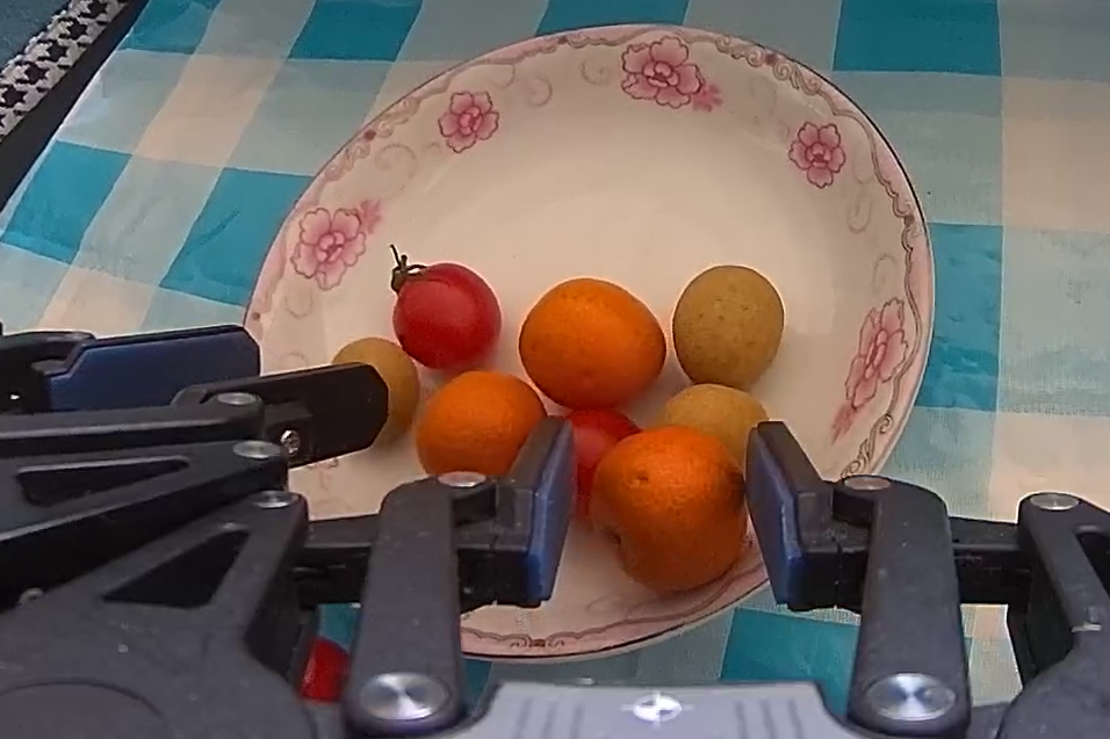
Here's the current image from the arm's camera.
The plate located at (643, 159): which way does the round red fruit located at (449, 321) have to move to get there, right or left? Answer: Right
To place the round red fruit located at (449, 321) at the plate located at (643, 159), would a person move it down or up in the picture? Answer: Up
Is the round red fruit located at (449, 321) too wide to fit between the fingers when they open to 1.7 cm? Answer: Yes
